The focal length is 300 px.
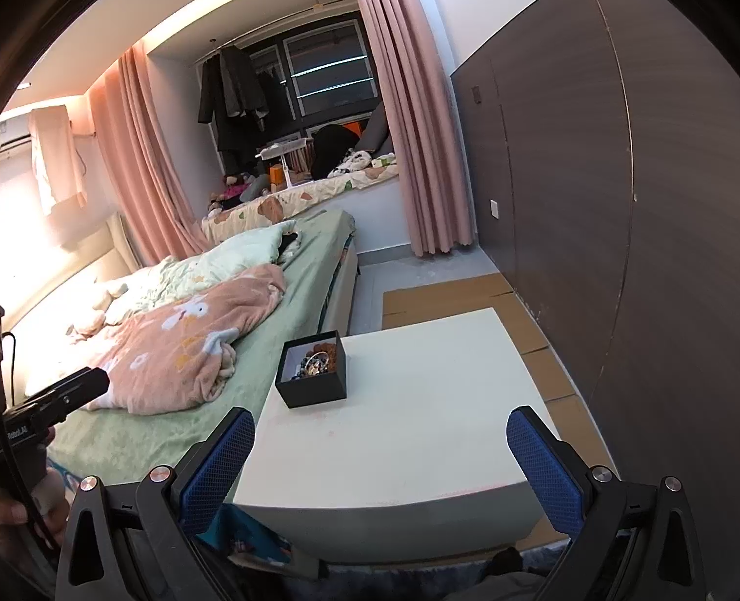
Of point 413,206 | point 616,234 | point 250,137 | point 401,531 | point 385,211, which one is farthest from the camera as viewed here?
point 250,137

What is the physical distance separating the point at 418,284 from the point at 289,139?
1958mm

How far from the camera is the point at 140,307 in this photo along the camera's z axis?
1.112 meters

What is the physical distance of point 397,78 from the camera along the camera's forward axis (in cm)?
135.3

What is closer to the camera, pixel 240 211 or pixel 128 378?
pixel 128 378

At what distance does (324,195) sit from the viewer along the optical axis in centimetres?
187.1

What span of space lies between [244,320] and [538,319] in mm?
1088

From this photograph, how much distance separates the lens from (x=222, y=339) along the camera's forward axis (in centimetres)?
62.3

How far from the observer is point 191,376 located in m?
0.519

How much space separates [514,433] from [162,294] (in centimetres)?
146.8

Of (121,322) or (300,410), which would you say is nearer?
(300,410)

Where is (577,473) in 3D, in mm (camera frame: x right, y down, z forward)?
(57, 46, 58)

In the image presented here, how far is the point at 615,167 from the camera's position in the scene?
0.444 metres

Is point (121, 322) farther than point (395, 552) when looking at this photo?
Yes

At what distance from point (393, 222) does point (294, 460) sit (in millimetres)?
1780

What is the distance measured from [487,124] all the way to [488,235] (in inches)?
26.73

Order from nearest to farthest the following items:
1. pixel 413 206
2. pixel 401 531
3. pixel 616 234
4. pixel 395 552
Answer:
pixel 401 531 < pixel 395 552 < pixel 616 234 < pixel 413 206

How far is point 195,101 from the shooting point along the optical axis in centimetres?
199.2

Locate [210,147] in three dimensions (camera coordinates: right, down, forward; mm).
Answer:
(-1508, -1479, 2289)

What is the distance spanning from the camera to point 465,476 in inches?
11.41

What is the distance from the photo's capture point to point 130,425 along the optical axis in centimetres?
49.3

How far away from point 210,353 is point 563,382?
41.23 inches

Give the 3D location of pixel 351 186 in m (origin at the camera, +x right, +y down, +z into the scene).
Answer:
(-0.119, -0.736, 1.836)
